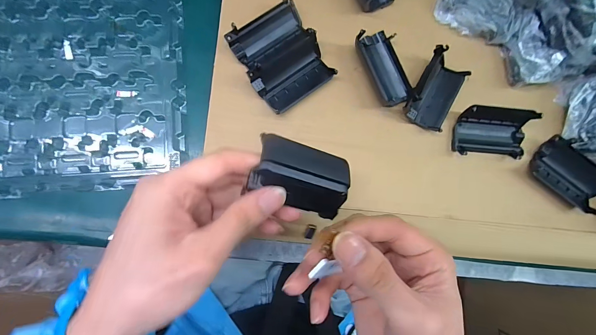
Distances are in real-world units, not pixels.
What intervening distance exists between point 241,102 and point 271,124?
3.6 cm

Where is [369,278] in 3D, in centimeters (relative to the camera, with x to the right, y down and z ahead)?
(3.8, 5.9, 15.1)

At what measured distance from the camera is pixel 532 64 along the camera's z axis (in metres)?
0.28

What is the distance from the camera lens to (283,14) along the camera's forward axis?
0.27m

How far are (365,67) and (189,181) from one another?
0.20m

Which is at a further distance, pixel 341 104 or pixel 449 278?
pixel 341 104

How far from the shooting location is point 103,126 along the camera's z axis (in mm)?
264

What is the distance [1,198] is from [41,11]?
6.83 inches

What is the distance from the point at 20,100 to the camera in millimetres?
257

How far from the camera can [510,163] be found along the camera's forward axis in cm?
28.8

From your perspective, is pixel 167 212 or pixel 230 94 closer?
pixel 167 212

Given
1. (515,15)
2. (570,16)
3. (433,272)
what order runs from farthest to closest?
1. (515,15)
2. (570,16)
3. (433,272)

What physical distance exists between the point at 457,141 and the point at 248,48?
0.22 m

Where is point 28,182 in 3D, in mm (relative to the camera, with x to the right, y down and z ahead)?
(-230, 13, 244)

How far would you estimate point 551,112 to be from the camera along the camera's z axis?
11.68 inches

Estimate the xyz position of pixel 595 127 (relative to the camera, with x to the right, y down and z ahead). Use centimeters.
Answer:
(28.2, -3.8, 27.1)

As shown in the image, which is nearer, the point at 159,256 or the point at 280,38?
the point at 159,256

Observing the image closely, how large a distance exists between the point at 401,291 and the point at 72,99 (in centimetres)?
31.1

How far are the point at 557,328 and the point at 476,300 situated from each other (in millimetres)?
113

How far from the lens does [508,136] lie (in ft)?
0.95

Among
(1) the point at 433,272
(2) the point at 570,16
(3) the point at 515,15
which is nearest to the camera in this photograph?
(1) the point at 433,272

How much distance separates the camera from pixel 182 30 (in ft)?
0.91

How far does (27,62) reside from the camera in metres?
0.26
